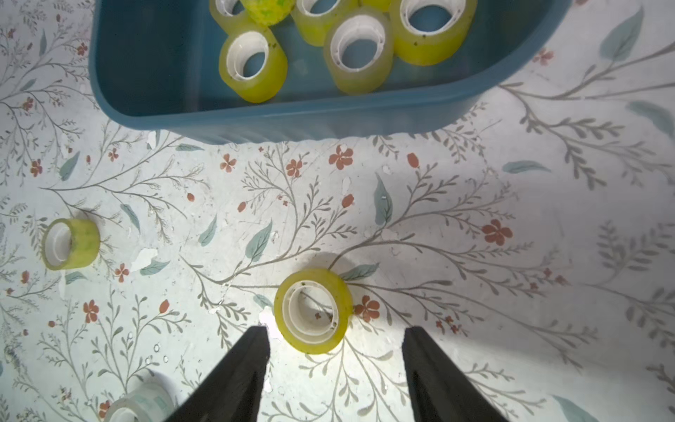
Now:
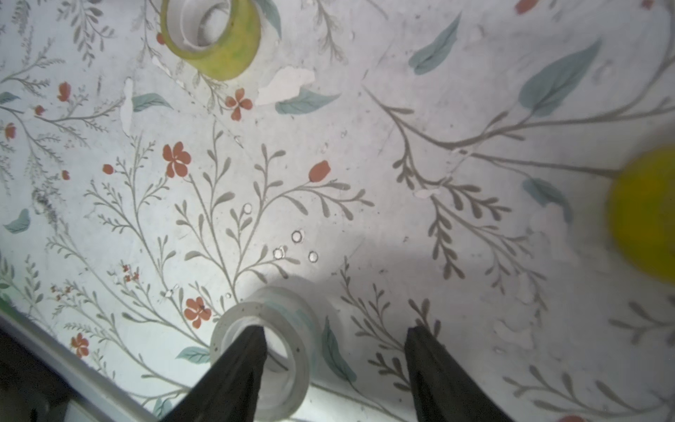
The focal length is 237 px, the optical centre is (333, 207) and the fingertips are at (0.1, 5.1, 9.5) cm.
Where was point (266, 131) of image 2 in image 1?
[136, 286]
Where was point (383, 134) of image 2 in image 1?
[191, 280]
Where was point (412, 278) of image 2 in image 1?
[213, 362]
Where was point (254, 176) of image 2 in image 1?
[132, 314]
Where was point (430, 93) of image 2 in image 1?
[209, 255]
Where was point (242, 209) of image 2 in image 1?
[127, 336]
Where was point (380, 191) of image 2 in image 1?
[193, 313]
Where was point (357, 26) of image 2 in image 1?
[174, 224]
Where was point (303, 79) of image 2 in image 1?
[152, 254]
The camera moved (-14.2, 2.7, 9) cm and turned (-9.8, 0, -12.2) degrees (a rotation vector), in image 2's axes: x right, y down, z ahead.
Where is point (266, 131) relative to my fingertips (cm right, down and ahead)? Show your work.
Match in image 1: (136, 286)
Lens distortion: small
Corrected for the turn = (136, 286) rotated by (9.8, 0, 12.2) degrees = (133, 202)
Shift in x = 133 - 266 = -133 px
Pixels from centre = 133 - 333 = -200 px
Depth = (focal length * move right - pixels from centre * move ahead) / shift = (237 * (-14.2) - (-200) * 9) / (-133) = (-3365.4 - (-1800)) / (-133) = -1565.4 / (-133) = 11.8 cm
Right of the camera ≈ -3.4 cm
Down from the camera ≈ -3.5 cm
Offset = (right, down, depth) - fingertips = (-3.4, -3.5, 11.8) - (0.1, 5.1, 9.5) = (-3.5, -8.6, 2.3) cm
Between the fingers? no
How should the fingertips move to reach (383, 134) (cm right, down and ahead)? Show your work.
Match in image 1: (191, 280)
Lens distortion: small
Corrected for the turn = (191, 280) rotated by (9.8, 0, 12.2) degrees = (187, 207)
Shift in x = 187 - 383 = -196 px
Pixels from centre = 187 - 333 = -146 px
Depth = (focal length * move right - pixels from centre * move ahead) / shift = (237 * (-14.2) - (-146) * 9) / (-196) = (-3365.4 - (-1314)) / (-196) = -2051.4 / (-196) = 10.5 cm
Right of the camera ≈ 2.2 cm
Down from the camera ≈ -3.0 cm
Offset = (right, down, depth) - fingertips = (2.2, -3.0, 10.5) - (0.1, 5.1, 9.5) = (2.1, -8.1, 1.0) cm
Between the fingers? no
